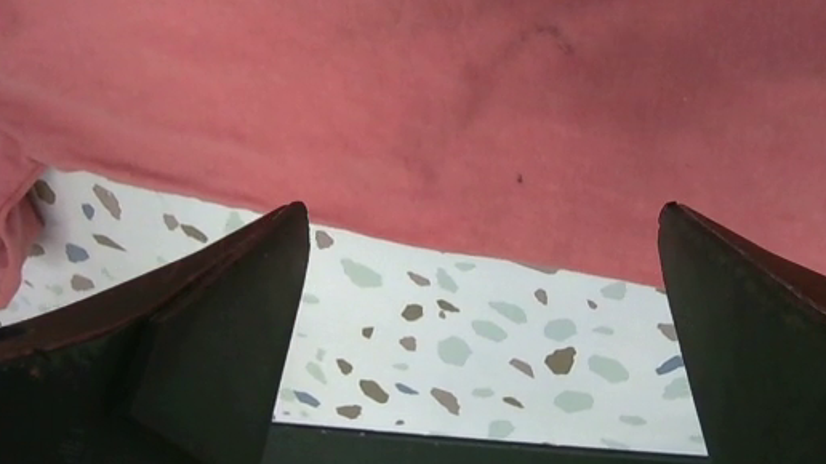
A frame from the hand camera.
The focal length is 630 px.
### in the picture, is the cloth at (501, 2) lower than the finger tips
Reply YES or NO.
NO.

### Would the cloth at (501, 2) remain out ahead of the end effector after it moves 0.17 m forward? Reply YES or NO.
NO.

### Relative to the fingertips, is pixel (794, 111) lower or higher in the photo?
Higher.

